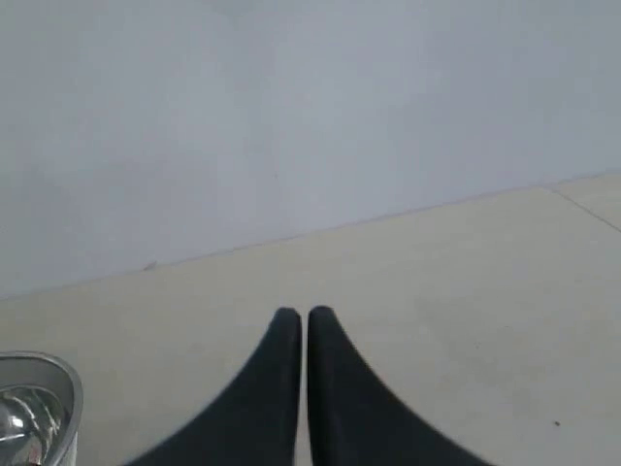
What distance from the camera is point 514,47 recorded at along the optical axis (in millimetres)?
622

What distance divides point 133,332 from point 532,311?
1.415 feet

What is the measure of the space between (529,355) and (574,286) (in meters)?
0.116

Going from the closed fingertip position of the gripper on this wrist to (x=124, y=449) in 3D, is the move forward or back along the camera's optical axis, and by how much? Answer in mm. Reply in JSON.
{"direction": "forward", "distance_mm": 278}

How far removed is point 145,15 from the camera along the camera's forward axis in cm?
58.0

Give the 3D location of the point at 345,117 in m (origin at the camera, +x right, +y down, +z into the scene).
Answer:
(0.050, -0.129, 0.645)

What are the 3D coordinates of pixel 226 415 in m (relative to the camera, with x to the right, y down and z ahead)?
(-0.012, 0.030, 0.071)

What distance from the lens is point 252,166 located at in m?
0.664

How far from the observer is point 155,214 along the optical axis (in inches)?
26.79

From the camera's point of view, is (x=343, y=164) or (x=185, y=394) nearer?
(x=185, y=394)

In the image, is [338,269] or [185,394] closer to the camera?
[185,394]

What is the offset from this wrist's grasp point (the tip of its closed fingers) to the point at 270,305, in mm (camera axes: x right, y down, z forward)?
(-45, 75, 438)

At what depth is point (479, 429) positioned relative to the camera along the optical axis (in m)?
0.348

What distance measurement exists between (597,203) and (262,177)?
17.58 inches

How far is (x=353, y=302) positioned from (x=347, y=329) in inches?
1.92

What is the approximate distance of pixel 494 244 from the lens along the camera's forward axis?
1.923 ft

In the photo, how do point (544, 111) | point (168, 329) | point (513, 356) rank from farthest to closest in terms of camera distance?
point (544, 111), point (168, 329), point (513, 356)

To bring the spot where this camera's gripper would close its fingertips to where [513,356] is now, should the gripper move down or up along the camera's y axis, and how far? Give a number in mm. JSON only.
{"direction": "down", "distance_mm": 89}

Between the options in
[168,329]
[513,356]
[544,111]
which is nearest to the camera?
[513,356]

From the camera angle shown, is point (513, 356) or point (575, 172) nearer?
point (513, 356)

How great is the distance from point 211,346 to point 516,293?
12.58 inches

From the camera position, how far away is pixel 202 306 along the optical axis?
0.585 m

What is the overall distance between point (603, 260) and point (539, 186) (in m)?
0.220

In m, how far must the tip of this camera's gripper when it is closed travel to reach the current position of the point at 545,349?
0.362

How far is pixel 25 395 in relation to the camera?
15.28 inches

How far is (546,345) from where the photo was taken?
412 millimetres

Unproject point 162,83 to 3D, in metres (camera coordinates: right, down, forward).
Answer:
(-0.187, -0.166, 0.613)
